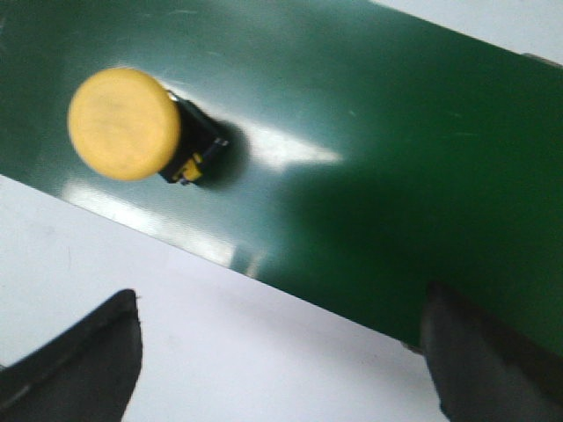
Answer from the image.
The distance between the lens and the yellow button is 15 cm.
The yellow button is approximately 4 cm in width.
